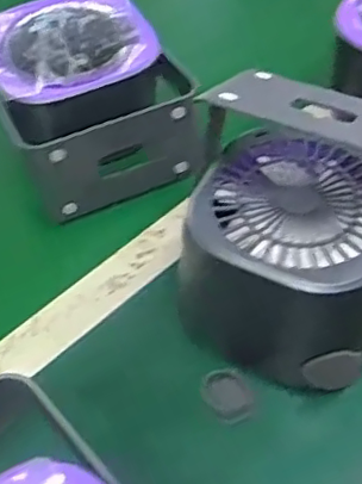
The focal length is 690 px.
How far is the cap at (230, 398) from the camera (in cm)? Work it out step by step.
Edge pixels: (227, 368), (227, 422)
Actual size ≈ 3.5 cm
Size in pixels = 422 − 368 = 54 px
Depth = focal length × actual size / size in pixels = 690 × 3.5 / 54 = 44.7 cm
